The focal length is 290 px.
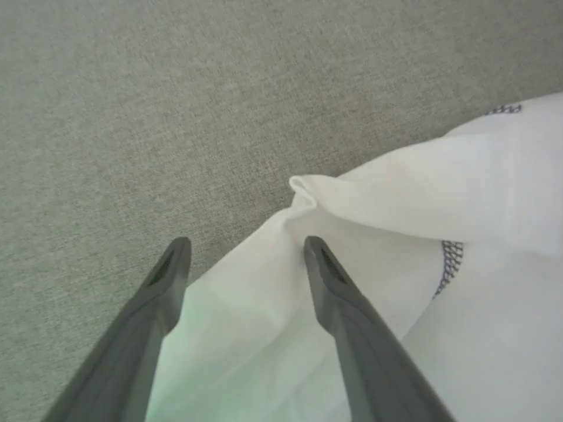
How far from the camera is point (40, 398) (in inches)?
4.43

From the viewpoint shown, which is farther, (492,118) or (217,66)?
(217,66)

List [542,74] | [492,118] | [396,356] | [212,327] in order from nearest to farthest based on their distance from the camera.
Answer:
[396,356] < [212,327] < [492,118] < [542,74]

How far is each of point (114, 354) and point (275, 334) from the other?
6.6 centimetres

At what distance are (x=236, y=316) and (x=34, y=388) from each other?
0.318 feet

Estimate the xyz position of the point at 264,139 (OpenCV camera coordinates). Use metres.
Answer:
(-0.008, -0.034, 0.137)

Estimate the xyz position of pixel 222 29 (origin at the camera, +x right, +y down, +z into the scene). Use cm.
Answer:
(-3.4, -10.4, 15.8)

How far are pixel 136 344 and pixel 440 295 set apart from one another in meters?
0.118

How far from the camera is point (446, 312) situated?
125 millimetres

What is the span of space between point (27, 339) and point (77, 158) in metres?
0.087

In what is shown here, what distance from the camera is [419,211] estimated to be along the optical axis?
118mm

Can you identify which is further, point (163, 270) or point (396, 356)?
point (163, 270)

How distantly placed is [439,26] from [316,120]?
0.090 m

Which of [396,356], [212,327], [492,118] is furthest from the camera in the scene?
[492,118]

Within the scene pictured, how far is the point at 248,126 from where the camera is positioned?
13.9 centimetres

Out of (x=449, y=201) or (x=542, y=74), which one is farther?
(x=542, y=74)

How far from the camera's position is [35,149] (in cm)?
14.0

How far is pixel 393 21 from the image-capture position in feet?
0.516

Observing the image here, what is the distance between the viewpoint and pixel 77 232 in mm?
127

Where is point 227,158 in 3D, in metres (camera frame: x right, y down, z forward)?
(-0.026, -0.025, 0.135)

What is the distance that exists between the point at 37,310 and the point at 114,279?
0.039 metres

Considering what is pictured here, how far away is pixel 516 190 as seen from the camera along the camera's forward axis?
0.392 ft

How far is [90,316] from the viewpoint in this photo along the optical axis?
11.9cm
